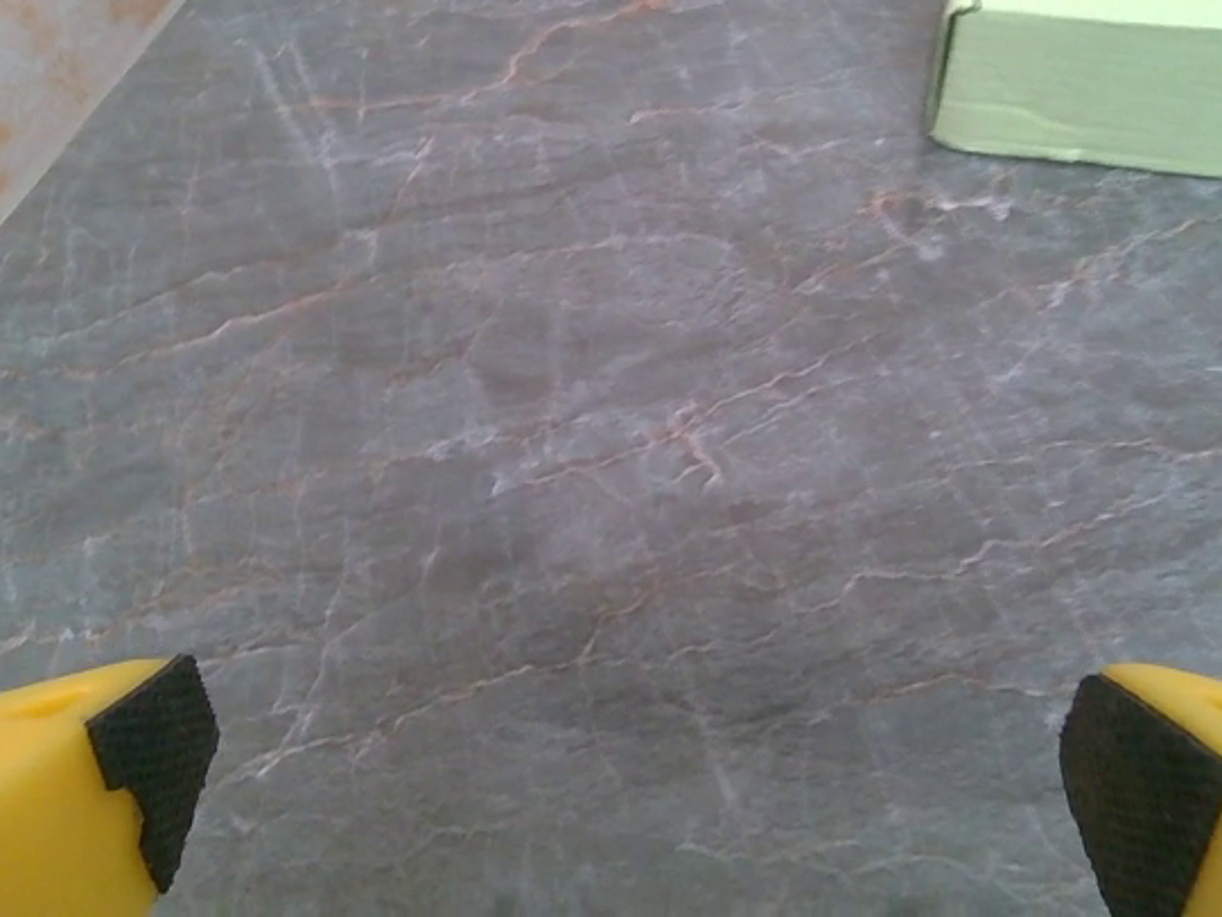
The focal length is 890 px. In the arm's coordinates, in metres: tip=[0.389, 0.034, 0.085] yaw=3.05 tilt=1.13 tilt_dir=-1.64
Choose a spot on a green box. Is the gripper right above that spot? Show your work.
Green box: pixel (1155, 28)
Spot straight below the gripper: (670, 853)
Error right in the image ≈ 0.124 m
Error up in the image ≈ 0.169 m
Image right, in the arm's axes = (cos(yaw), sin(yaw)) = (cos(3.05), sin(3.05)) = (-0.996, 0.091)
Image up, in the arm's axes = (-sin(yaw), cos(yaw)) = (-0.091, -0.996)
Move = error right × image right + error up × image up = 0.124 × (-0.996, 0.091) + 0.169 × (-0.091, -0.996) = (-0.139, -0.157) m
New position = tip + move = (0.389, 0.034) + (-0.139, -0.157) = (0.250, -0.123) m
Distance to move = √((-0.139)² + (-0.157)²) = 0.210 m
Lined up (within 0.02 m)? 0.210 ≥ 0.02, so no
